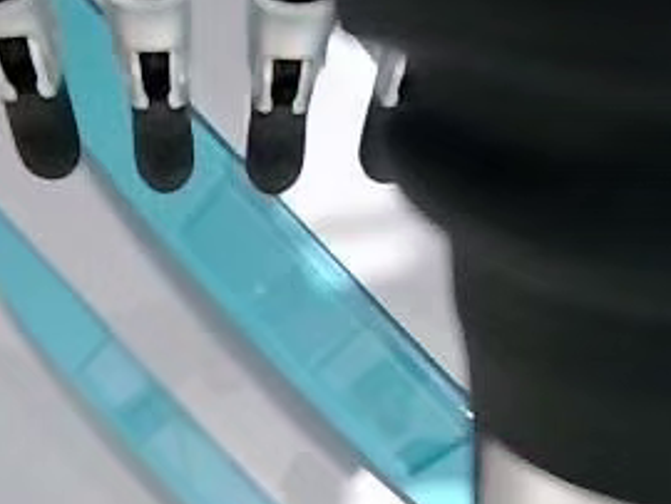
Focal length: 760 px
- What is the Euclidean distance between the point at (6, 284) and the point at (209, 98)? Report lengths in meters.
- ~0.131 meters
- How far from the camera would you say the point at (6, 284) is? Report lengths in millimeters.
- ~286 millimeters
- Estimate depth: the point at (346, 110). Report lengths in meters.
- ~0.190 meters
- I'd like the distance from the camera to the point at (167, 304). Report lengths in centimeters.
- ~24.4 centimeters
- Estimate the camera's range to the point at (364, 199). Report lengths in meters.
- ~0.197 meters
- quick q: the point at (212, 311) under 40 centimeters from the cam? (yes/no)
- yes
